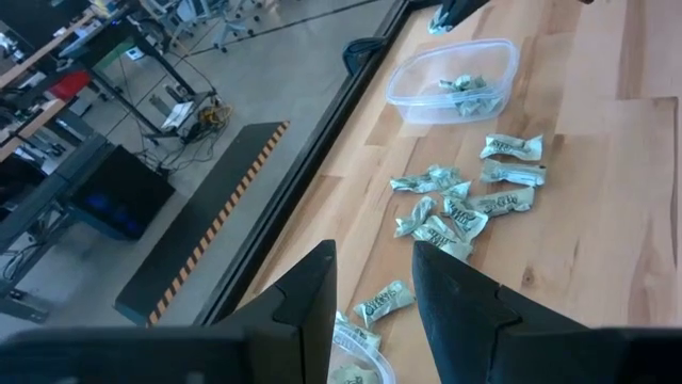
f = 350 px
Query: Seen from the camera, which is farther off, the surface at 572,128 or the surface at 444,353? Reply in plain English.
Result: I'd go with the surface at 572,128.
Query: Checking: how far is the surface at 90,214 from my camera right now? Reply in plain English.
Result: Around 6.9 ft.
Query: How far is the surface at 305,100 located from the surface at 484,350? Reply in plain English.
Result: Somewhere around 8.3 ft.
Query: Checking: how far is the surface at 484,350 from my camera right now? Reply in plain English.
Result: Looks like 0.2 ft.
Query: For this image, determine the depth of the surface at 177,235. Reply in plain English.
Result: I'd say 7.0 ft.
